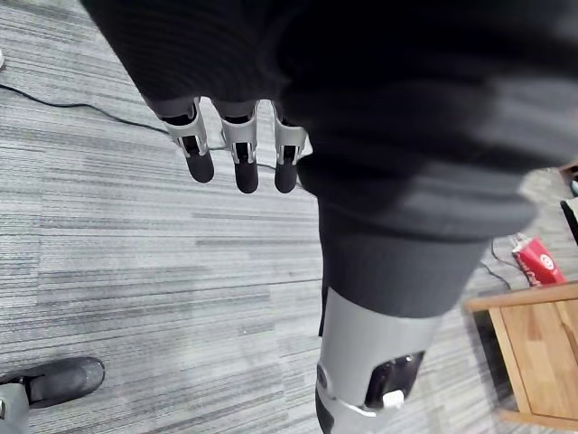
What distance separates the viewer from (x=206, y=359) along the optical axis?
597 millimetres

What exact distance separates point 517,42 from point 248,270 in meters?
0.683

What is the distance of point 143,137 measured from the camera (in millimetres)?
658

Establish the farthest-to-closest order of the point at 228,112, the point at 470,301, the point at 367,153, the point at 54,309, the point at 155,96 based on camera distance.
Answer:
the point at 470,301
the point at 54,309
the point at 228,112
the point at 155,96
the point at 367,153

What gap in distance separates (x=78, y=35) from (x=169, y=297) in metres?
0.670

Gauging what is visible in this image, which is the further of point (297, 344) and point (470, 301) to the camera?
point (470, 301)

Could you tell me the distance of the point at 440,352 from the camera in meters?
0.953

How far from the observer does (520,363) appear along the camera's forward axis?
3.142 ft

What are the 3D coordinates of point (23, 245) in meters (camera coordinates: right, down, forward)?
(-0.509, 0.036, 0.509)

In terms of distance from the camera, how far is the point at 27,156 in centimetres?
54.7

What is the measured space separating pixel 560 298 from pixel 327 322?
3.765 ft

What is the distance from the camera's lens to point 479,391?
100.1 cm

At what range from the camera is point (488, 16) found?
41 millimetres

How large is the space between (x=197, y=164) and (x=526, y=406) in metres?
1.338

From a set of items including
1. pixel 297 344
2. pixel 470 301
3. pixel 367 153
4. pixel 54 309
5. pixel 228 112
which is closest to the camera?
pixel 367 153

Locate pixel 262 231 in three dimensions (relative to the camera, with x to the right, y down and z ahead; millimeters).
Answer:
(-91, 16, 742)

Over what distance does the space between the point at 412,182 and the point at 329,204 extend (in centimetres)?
1.8

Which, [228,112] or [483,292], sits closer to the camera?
[228,112]

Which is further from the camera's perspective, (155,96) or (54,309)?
(54,309)

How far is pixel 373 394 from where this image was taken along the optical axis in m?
0.068

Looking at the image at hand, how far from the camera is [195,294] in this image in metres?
0.620

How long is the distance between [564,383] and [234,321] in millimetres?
1040

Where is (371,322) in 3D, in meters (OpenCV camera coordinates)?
(0.017, 0.022, 0.062)
